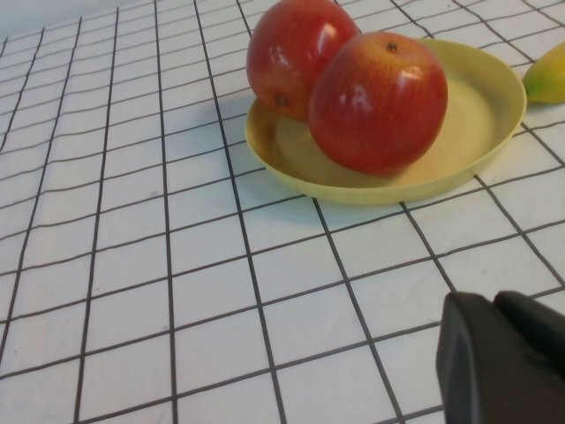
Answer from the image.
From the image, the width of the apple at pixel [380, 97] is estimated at 0.08 metres.
